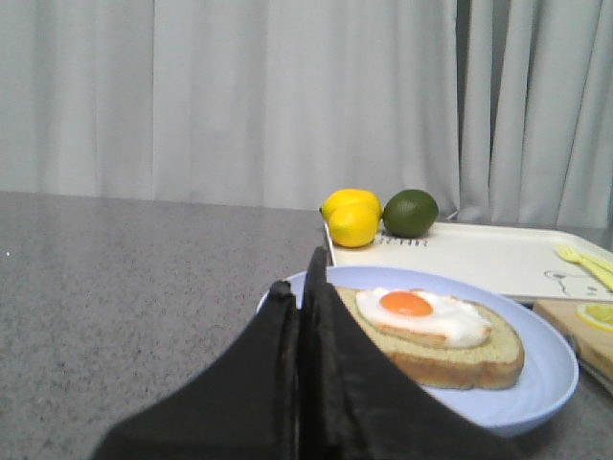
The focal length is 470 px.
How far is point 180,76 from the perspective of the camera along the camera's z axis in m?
0.741

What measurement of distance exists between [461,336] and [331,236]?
0.288m

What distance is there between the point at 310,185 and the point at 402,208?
0.199 metres

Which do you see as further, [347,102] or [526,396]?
[347,102]

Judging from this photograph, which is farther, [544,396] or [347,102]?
[347,102]

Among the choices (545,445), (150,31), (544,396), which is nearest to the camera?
(545,445)

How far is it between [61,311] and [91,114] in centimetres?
45.2

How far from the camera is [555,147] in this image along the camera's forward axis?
2.627ft

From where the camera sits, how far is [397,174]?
806 mm

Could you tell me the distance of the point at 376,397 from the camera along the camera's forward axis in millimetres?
68

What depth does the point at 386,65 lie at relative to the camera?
0.756 metres

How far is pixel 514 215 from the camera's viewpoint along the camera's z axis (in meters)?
0.833

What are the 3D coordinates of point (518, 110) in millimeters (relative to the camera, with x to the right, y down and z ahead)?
(351, -162, 784)

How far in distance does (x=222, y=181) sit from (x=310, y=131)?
0.170 metres

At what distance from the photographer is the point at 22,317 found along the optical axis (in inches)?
14.89

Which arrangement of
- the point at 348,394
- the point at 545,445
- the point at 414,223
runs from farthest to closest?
the point at 414,223
the point at 545,445
the point at 348,394

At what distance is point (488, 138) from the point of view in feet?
2.605

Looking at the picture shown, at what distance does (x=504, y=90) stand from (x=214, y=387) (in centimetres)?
81.1

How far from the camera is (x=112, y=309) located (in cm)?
40.4

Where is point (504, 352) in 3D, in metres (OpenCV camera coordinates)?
(0.138, 0.101, 0.333)

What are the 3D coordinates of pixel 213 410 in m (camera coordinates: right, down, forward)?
(-0.012, 0.027, 0.062)

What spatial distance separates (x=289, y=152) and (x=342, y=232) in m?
0.244

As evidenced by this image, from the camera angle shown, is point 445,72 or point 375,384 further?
point 445,72
